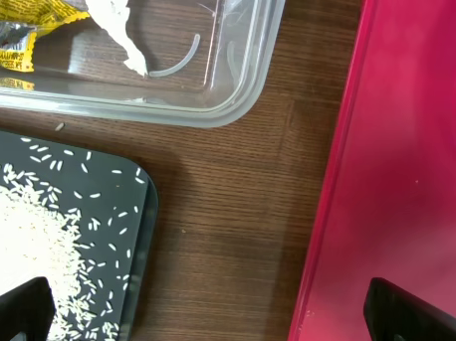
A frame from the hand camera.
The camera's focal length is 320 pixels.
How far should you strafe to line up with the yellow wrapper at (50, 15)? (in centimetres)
Best guess: 8.7 centimetres left.
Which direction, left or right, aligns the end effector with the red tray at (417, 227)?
Right.
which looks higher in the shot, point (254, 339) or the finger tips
In the shot, the finger tips appear higher than point (254, 339).
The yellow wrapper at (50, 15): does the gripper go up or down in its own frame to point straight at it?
Go up.
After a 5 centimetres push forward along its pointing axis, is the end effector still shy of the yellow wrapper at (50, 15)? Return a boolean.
true
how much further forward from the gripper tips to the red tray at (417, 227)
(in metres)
0.131 metres or so.
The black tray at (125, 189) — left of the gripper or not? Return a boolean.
true
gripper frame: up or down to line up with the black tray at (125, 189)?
Move the gripper down.
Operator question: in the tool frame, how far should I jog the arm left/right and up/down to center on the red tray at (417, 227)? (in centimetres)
Go 15.5 centimetres right and 6.6 centimetres down.
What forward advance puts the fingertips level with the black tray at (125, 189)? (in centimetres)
About 11.9 centimetres along the axis.
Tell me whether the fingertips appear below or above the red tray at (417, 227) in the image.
The fingertips appear below the red tray at (417, 227) in the image.
